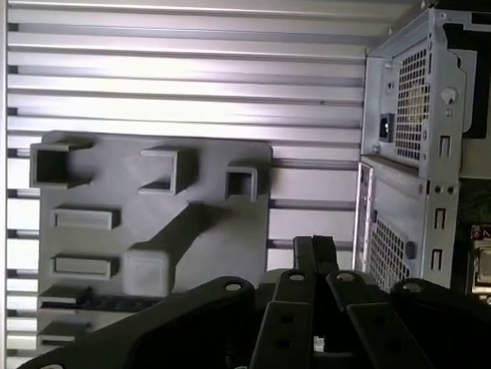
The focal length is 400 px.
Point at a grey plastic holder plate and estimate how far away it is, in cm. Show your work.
Pixel: (146, 215)
Edges: (40, 212), (267, 219)
Apparent size = sqrt((267 - 40)^2 + (219 - 212)^2) = 227 px
Physical size: about 21.6 cm
Distance = focal length * physical size / apparent size = 400 * 21.6 / 227 = 38.1 cm
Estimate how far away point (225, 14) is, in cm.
36.7
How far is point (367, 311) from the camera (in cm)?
9.4
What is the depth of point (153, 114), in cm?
37.3
